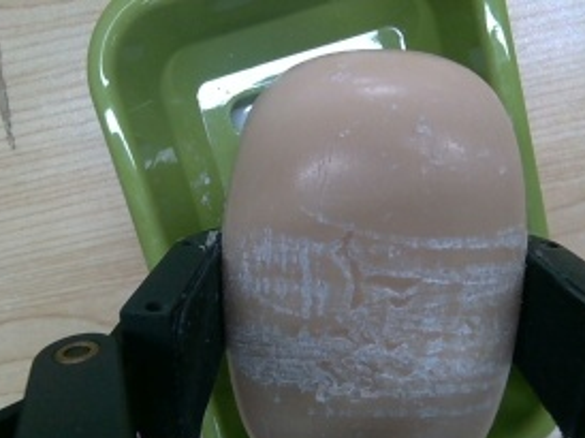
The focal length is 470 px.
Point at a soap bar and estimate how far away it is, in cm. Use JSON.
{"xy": [374, 229], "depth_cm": 6.4}
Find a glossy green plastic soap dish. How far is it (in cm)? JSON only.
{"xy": [188, 56], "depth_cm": 12.3}
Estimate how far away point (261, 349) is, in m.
0.075
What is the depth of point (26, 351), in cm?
15.7
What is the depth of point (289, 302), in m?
0.070
